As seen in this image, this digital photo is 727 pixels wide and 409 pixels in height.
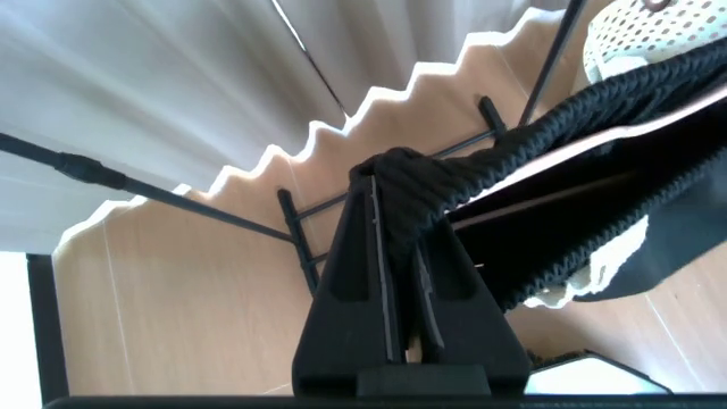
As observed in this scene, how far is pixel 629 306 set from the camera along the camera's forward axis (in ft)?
3.323

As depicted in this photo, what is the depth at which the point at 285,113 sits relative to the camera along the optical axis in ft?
4.091

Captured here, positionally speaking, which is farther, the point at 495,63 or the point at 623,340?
the point at 495,63

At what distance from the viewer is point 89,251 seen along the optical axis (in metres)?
1.568

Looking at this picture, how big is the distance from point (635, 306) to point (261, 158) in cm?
130.9

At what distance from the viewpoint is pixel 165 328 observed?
1369mm

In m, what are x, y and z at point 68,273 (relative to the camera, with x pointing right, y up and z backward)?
(-1.251, -0.287, -1.562)

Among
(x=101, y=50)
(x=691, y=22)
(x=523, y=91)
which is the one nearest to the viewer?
(x=101, y=50)

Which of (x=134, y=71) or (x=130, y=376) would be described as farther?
(x=130, y=376)

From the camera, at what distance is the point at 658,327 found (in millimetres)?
983

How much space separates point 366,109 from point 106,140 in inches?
33.16

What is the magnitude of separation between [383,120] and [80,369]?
1.507m

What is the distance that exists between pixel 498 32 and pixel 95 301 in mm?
1863

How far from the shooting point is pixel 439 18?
1.123 meters

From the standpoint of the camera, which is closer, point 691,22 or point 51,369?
point 691,22

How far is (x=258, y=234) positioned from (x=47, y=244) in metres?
0.948

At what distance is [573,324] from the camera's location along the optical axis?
103.6cm

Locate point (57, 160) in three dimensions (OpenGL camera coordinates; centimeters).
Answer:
(-38.3, 5.8, -46.1)

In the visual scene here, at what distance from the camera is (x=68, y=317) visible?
149.7 cm

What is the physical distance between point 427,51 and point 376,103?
25.8 centimetres

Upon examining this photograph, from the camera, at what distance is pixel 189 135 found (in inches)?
46.03

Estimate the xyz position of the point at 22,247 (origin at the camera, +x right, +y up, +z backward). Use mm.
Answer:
(-1365, -164, -1471)

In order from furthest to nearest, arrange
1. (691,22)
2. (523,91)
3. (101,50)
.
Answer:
(523,91) → (691,22) → (101,50)
